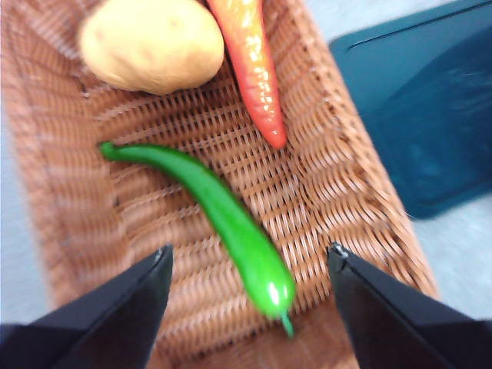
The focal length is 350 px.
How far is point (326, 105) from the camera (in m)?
0.227
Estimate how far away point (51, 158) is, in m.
0.204
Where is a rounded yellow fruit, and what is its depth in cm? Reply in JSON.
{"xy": [150, 45], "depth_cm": 21.7}
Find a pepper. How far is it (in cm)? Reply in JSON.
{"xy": [231, 218], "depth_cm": 22.1}
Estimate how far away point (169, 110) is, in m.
0.263
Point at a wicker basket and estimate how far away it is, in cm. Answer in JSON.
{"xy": [331, 192], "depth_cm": 23.7}
